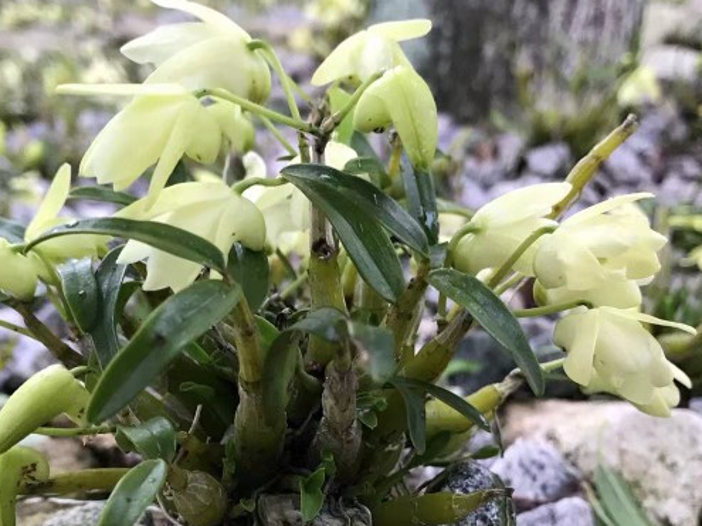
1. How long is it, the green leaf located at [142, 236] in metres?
0.043 m
